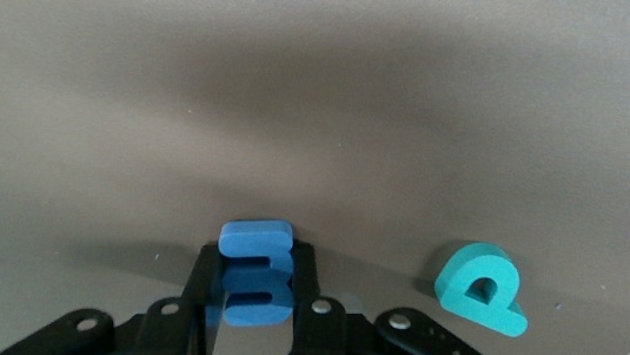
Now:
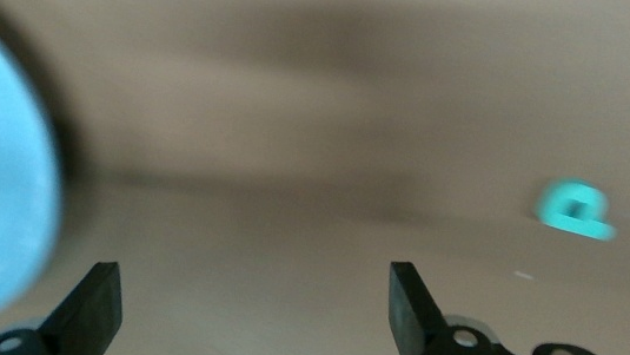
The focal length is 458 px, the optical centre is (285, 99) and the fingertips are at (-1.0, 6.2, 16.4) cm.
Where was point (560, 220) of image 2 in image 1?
[462, 303]
